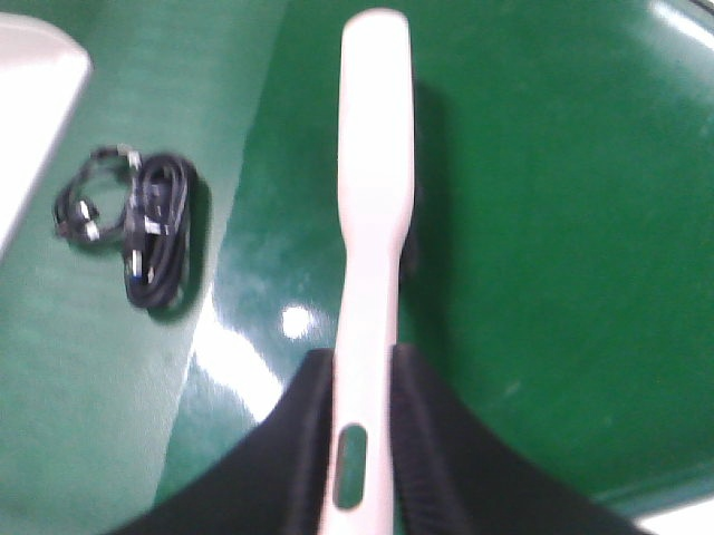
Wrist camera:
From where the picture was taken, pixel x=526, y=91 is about 13.5 inches away.
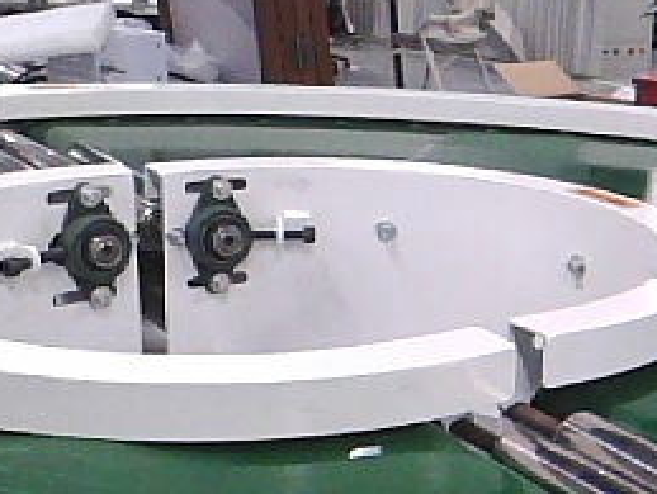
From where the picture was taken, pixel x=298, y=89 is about 68.3 inches away.
